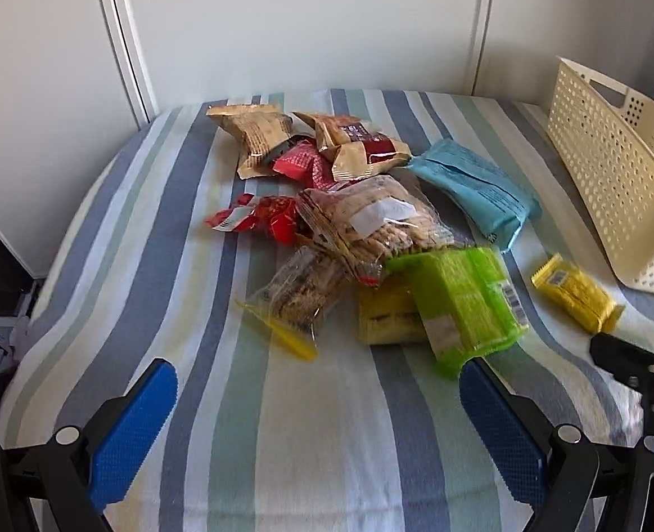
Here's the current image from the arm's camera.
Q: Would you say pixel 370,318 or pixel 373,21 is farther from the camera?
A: Pixel 373,21
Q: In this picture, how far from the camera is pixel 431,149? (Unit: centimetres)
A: 28.2 cm
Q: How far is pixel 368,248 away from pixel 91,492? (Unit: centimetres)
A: 15.9 cm
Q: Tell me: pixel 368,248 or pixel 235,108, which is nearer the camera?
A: Pixel 368,248
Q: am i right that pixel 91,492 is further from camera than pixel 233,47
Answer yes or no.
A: No
